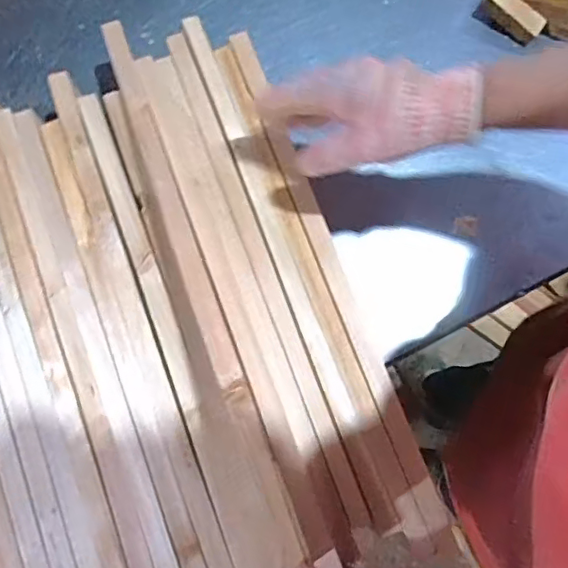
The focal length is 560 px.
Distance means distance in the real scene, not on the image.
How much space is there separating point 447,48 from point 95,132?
0.398 m

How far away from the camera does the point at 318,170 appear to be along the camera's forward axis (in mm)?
441

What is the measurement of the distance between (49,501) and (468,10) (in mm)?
664

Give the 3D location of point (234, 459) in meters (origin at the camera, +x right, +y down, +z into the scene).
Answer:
(-0.041, 0.144, 0.459)

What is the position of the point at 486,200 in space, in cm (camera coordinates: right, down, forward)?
(21.1, -8.7, 58.1)

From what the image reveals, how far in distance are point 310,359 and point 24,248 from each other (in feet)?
0.898

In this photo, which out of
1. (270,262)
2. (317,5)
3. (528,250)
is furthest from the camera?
(317,5)

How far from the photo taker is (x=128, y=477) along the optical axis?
458 mm

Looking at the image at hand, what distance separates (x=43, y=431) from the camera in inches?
18.27

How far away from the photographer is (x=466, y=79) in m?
0.397

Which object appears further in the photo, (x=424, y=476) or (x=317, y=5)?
(x=317, y=5)

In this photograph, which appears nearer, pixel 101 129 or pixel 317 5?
pixel 101 129

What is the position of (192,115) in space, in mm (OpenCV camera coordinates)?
(-86, -159, 527)

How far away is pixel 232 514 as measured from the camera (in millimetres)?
451

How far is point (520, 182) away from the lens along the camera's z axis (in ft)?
1.929

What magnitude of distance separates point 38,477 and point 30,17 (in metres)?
0.508

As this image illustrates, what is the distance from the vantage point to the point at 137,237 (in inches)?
19.84

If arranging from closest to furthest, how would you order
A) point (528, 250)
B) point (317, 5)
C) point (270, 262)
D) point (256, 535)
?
1. point (256, 535)
2. point (270, 262)
3. point (528, 250)
4. point (317, 5)

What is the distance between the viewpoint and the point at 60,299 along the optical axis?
49.1cm

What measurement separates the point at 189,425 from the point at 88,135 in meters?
0.285

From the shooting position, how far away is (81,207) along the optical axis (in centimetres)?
50.7

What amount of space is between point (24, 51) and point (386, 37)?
16.15 inches

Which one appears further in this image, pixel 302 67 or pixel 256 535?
pixel 302 67
